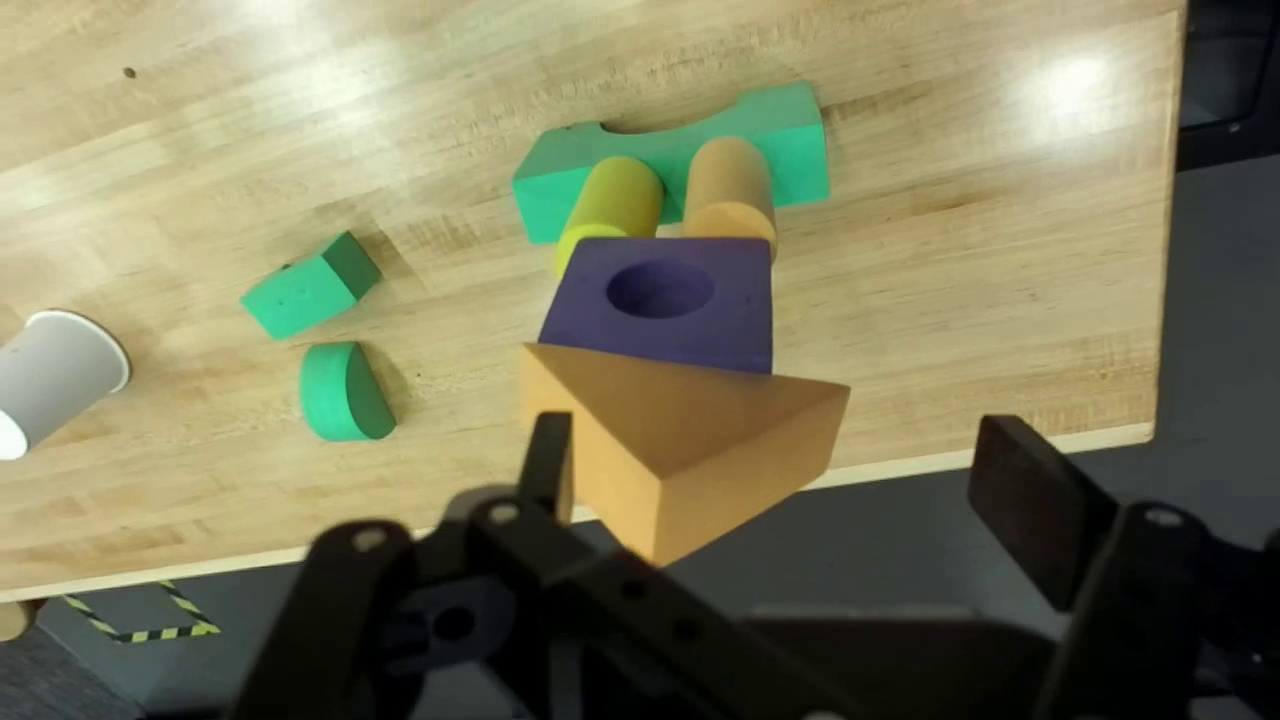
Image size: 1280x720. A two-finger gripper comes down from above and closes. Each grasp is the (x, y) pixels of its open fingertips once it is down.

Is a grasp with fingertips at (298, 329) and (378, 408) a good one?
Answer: No

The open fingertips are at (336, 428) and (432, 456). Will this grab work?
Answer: No

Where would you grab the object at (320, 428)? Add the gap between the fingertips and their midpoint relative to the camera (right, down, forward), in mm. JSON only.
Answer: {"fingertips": [[285, 357], [394, 383]], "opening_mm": 80, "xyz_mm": [-217, 7, 530]}

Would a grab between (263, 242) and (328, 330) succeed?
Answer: Yes

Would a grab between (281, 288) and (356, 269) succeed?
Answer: No

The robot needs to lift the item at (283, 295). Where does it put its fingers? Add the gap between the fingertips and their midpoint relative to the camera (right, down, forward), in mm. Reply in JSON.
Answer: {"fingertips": [[287, 240], [347, 314]], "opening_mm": 60, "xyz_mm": [-214, -54, 487]}

